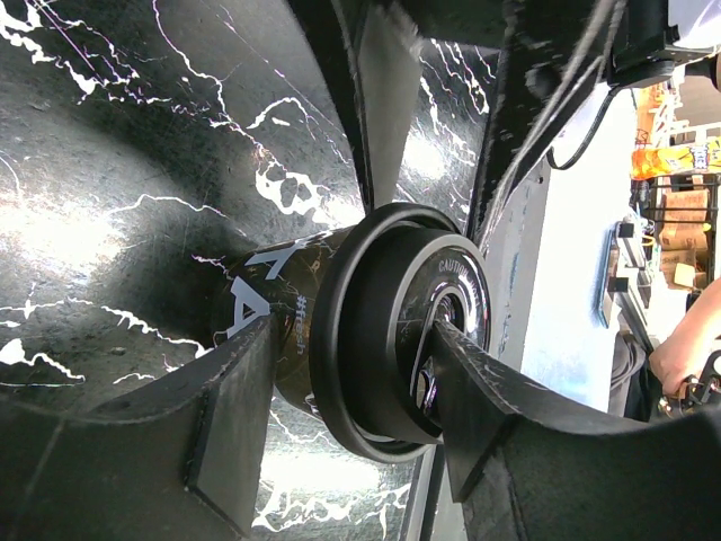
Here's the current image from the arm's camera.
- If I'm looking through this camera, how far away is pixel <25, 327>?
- It's about 5.8 in away.
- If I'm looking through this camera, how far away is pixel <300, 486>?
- It's about 9.5 in away.
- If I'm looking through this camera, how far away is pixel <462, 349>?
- It's about 4.5 in away.
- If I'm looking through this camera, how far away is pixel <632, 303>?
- It's about 33.1 in away.
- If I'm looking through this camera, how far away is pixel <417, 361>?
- It's about 5.3 in away.
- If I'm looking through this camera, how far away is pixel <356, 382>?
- It's about 5.0 in away.
